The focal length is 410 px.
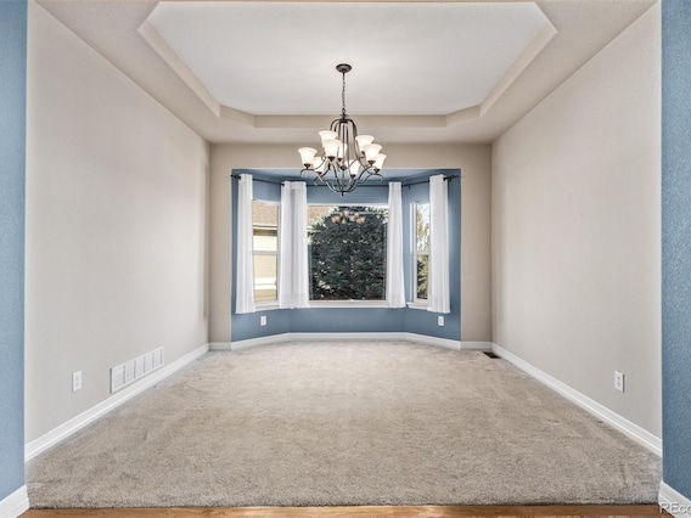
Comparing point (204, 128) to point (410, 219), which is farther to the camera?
point (410, 219)

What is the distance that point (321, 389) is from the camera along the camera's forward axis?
3.56m

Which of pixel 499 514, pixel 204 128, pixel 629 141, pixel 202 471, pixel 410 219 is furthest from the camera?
pixel 410 219

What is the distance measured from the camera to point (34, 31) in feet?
7.85

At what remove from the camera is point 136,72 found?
3228 mm

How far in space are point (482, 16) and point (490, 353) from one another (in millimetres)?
3675

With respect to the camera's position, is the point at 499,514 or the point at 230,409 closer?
the point at 499,514

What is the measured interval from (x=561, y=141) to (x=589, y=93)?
47 cm

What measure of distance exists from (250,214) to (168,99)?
1.85 meters

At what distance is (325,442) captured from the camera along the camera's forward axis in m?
2.51

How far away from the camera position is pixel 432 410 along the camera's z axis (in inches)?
120

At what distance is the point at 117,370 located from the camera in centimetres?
317

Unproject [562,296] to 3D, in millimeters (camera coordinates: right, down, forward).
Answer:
(1813, 310, 3403)

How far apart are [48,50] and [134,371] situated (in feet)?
7.80

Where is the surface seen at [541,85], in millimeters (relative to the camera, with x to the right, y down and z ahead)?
(1649, -1454, 3423)

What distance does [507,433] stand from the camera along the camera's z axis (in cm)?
262

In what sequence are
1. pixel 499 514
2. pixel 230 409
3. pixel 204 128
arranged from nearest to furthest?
pixel 499 514 → pixel 230 409 → pixel 204 128

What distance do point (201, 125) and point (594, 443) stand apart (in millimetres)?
4474

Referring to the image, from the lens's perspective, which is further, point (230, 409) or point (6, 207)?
point (230, 409)

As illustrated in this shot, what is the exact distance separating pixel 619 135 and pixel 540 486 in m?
2.21

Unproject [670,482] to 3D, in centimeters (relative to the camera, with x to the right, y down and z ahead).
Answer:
(150, 103, 187)

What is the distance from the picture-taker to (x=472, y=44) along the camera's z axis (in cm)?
300

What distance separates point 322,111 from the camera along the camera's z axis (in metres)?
4.33
